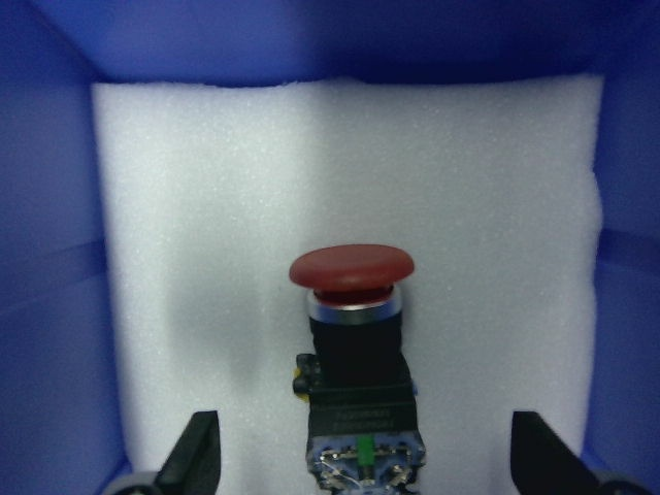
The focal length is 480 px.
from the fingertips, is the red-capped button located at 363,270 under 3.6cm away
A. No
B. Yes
A

